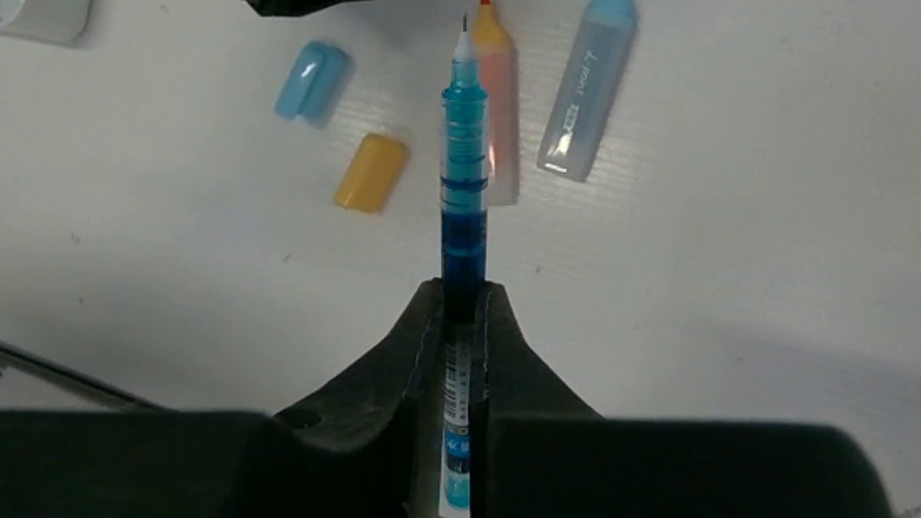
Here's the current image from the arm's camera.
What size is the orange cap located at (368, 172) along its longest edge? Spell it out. four centimetres
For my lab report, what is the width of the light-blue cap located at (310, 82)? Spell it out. three centimetres
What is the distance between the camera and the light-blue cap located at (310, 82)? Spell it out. thirty-five centimetres
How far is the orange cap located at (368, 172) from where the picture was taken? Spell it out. thirty-four centimetres
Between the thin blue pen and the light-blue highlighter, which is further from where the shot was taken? the light-blue highlighter
